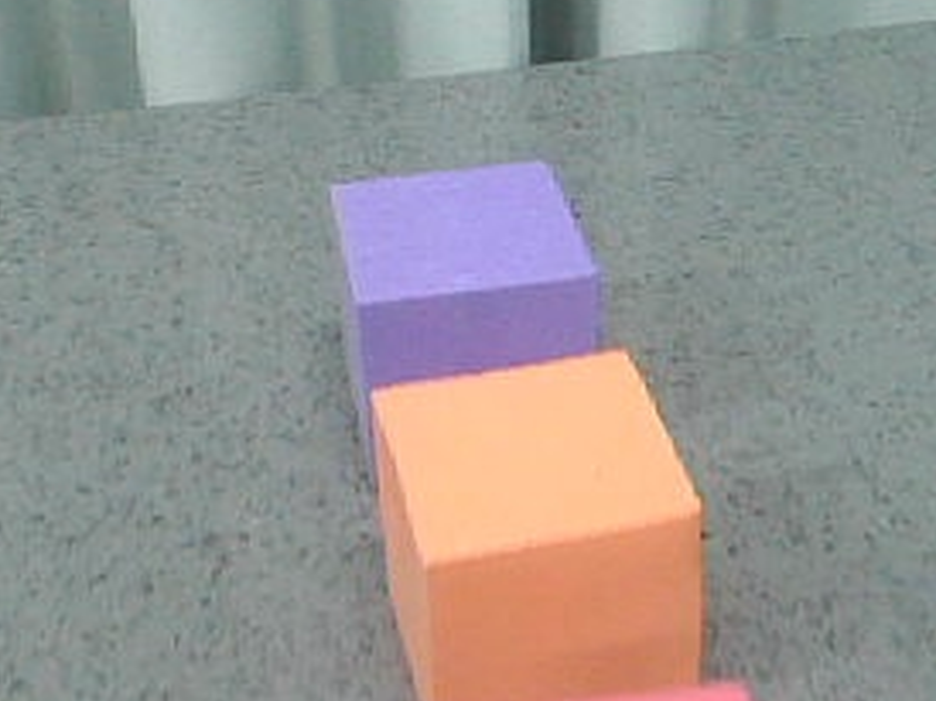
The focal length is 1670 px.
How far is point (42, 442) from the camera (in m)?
0.46
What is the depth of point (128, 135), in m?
0.60
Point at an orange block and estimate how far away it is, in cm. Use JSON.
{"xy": [534, 483], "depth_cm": 34.4}
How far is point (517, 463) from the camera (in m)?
0.35
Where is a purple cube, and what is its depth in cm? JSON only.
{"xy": [466, 261], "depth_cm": 41.7}
